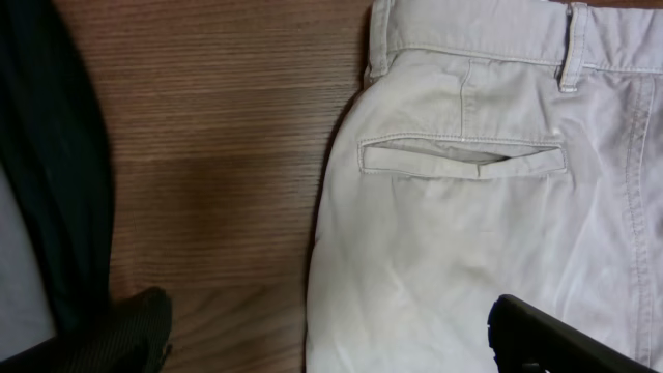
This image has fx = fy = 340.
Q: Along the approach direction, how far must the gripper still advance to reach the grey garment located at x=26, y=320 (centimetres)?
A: 6.2
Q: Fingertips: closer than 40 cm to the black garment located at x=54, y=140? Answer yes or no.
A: yes
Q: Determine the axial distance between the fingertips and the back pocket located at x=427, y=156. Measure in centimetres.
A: 13.5
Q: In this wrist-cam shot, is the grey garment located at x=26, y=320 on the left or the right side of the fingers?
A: left
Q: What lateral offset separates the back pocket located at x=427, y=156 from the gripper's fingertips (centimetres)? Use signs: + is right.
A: 6.2
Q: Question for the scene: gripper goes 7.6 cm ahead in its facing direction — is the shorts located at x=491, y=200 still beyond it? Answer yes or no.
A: yes
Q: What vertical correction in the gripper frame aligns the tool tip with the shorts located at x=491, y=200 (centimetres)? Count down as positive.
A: 3.6
